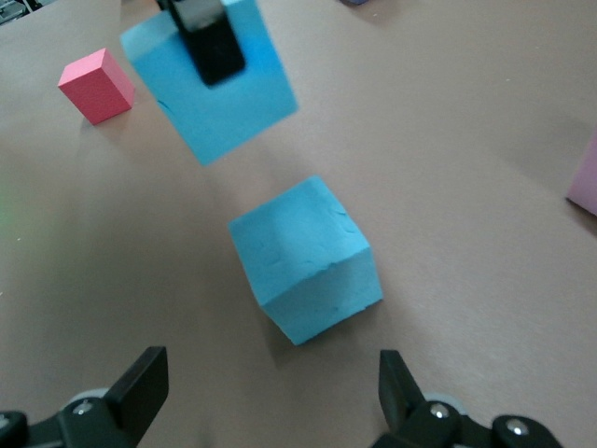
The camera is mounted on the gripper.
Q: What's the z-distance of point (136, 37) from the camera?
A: roughly 5.9 in
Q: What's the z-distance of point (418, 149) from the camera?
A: roughly 11.1 in
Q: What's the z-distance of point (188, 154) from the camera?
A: roughly 14.6 in
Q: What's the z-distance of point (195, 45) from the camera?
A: roughly 5.6 in
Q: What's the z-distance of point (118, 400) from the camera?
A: roughly 4.4 in
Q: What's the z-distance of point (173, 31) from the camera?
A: roughly 5.6 in
